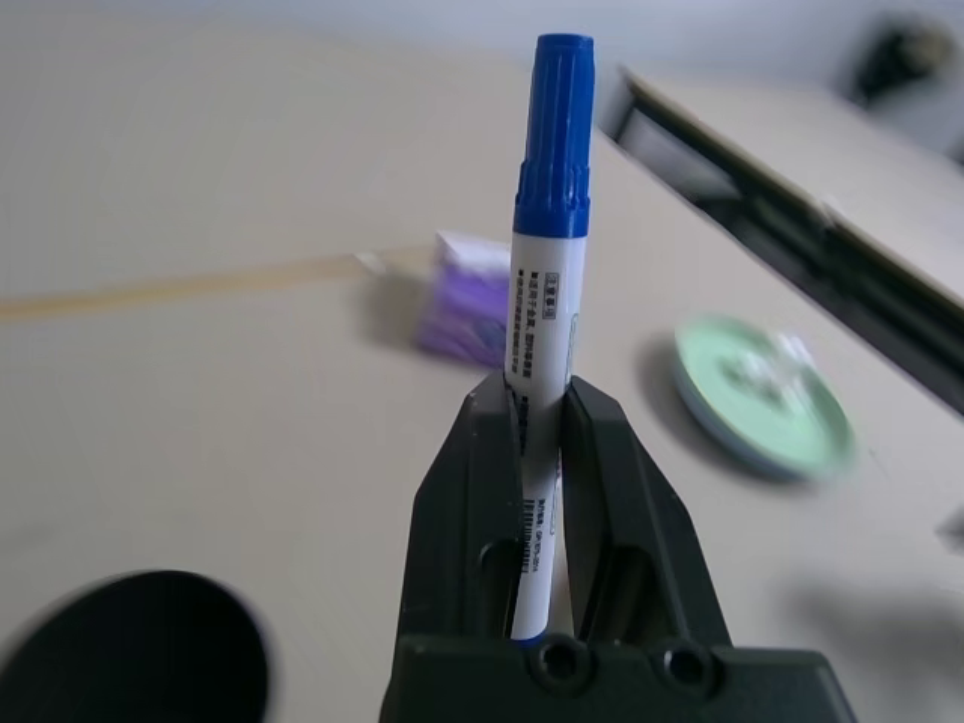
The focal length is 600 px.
Question: The blue cap length?
1) 18mm
2) 126mm
3) 66mm
4) 35mm
Answer: 4

Question: The blue cap — how wide is it in reality?
Answer: 11mm.

